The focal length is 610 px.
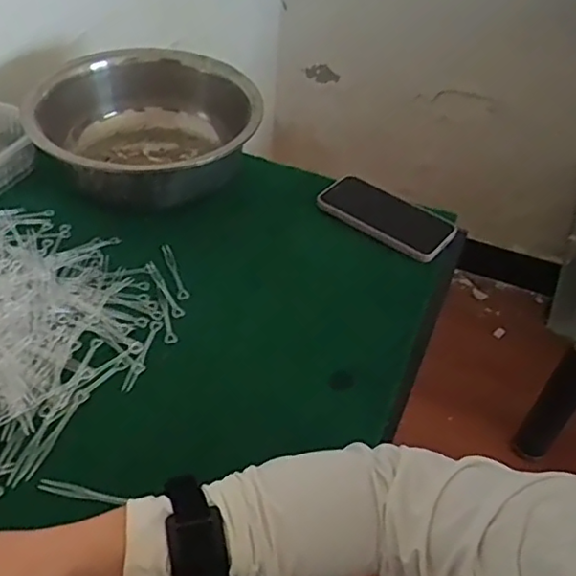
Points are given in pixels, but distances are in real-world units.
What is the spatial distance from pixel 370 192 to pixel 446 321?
3.069 feet

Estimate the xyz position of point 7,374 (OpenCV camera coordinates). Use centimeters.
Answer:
(-24.0, 7.4, 52.3)

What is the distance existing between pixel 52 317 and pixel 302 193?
1.036 feet

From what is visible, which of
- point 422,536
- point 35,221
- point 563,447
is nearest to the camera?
point 422,536

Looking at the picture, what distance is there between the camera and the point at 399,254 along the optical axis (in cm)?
66.4

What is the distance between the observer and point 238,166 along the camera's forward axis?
2.345 ft

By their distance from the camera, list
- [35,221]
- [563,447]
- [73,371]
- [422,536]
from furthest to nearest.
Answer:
[563,447]
[35,221]
[73,371]
[422,536]

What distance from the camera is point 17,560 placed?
367mm

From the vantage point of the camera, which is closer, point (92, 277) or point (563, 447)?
point (92, 277)

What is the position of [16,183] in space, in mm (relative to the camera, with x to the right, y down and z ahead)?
(-331, -128, 749)

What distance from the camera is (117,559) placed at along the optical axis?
1.222 feet

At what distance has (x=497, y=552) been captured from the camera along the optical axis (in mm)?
340

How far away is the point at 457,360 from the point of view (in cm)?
161.4

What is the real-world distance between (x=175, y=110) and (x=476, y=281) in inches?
45.26

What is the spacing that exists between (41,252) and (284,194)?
10.91 inches

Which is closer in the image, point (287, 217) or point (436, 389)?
point (287, 217)

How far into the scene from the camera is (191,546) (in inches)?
15.16

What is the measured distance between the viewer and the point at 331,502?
0.419 metres

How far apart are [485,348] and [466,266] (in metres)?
0.248

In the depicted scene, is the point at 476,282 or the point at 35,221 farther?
the point at 476,282

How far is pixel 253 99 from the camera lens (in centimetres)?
73.3

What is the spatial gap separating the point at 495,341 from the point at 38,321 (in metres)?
1.286

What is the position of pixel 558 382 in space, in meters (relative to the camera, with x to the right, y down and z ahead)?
(0.545, 0.190, 1.235)
